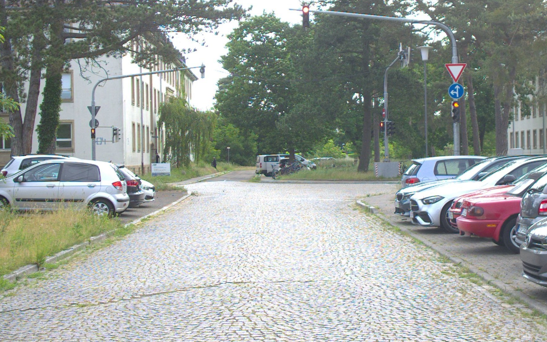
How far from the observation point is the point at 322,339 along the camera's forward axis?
8.87 m

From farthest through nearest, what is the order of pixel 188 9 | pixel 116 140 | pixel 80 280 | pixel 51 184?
pixel 116 140
pixel 188 9
pixel 51 184
pixel 80 280

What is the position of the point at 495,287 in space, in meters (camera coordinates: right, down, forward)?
(2.70, 1.41, 13.03)

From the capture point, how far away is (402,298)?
11457mm

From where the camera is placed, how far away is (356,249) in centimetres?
1759

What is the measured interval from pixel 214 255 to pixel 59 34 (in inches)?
1052

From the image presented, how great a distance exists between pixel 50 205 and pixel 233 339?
17.3 metres

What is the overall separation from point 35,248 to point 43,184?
9044 mm

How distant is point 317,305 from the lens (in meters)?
10.8

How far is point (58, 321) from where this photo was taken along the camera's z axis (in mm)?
10203

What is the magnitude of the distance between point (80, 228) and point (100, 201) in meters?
5.55

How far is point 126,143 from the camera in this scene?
74.5 meters

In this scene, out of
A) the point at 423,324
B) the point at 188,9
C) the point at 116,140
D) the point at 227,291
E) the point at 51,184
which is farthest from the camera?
the point at 116,140

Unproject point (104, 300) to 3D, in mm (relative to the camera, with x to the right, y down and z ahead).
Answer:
(-1851, 1411, 11704)

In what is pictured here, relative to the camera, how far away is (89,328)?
970 cm

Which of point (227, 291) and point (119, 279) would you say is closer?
point (227, 291)

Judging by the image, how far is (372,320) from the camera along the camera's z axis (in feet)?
32.5

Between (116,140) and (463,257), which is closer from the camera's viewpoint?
(463,257)

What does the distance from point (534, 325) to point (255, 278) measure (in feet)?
13.9

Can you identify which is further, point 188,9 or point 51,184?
point 188,9

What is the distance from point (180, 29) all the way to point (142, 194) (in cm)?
1615

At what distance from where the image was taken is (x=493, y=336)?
9.18m

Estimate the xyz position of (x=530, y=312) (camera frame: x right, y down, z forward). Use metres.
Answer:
(2.62, 1.43, 10.90)
